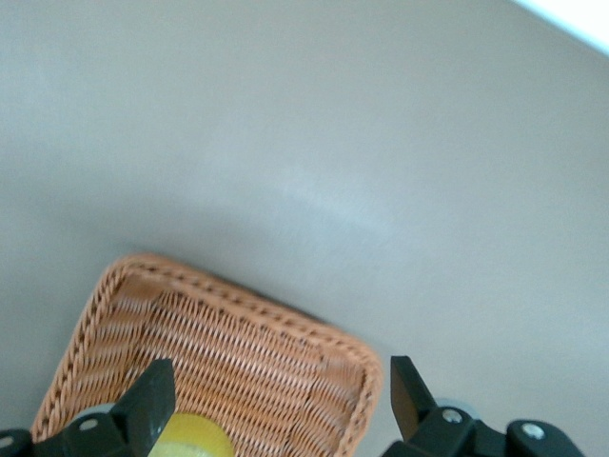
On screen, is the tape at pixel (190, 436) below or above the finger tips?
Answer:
below
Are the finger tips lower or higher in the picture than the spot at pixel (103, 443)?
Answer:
higher
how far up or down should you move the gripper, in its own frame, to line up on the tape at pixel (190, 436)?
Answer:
down 14.0 cm
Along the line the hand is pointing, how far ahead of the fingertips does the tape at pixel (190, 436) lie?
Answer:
around 14.4 cm
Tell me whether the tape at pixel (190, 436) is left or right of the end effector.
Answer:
left
